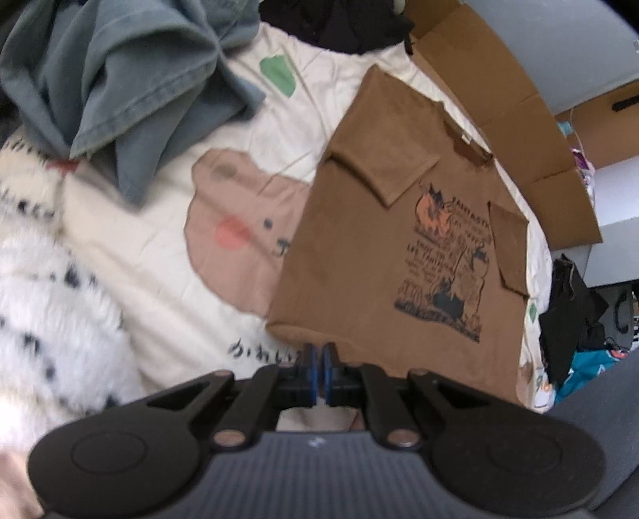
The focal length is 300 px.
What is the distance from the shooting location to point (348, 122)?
0.381 metres

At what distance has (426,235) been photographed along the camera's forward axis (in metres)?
0.428

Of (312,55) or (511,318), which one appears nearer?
(312,55)

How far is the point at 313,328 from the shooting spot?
320mm

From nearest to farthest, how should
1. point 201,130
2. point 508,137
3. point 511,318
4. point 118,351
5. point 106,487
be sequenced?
point 106,487, point 118,351, point 201,130, point 511,318, point 508,137

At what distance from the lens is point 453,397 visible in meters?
0.080

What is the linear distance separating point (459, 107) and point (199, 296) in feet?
2.556

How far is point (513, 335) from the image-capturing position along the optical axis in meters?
0.527

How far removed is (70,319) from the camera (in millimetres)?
143

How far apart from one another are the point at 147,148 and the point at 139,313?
5.81 inches

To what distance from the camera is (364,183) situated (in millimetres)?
388

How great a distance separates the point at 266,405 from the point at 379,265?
317 millimetres

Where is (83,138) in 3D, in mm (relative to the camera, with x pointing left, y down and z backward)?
(194, -117, -166)

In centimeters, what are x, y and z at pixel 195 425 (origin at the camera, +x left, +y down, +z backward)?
(3.2, 3.8, -6.6)

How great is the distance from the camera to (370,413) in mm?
73

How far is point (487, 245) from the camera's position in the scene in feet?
1.684

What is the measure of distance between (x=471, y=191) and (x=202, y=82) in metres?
0.510

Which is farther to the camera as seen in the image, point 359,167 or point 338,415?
point 359,167

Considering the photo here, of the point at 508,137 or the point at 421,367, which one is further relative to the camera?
the point at 508,137

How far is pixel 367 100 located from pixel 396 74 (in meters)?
0.157

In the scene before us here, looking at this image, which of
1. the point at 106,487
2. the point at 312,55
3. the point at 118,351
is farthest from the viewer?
the point at 312,55

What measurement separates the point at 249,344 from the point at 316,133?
10.93 inches

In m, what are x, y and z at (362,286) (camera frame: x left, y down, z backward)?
(-0.054, 0.008, -0.360)
